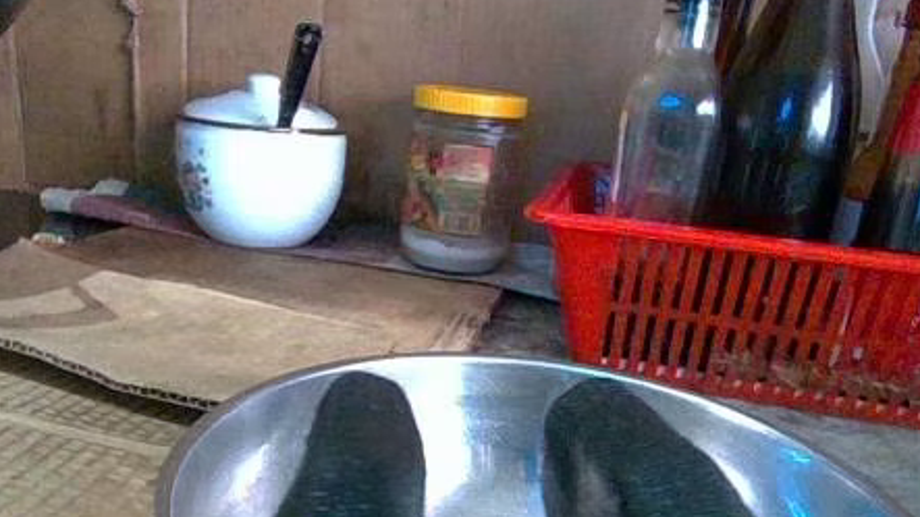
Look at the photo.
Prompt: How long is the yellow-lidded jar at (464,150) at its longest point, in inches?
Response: 4.5 in

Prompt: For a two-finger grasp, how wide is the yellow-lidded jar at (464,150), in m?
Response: 0.074 m

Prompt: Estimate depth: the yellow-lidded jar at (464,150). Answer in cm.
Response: 52.2 cm

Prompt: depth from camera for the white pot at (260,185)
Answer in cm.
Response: 53.7 cm

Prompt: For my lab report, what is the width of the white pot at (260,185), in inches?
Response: 4.2 in

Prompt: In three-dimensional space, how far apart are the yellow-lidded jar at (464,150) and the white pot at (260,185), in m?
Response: 0.131 m

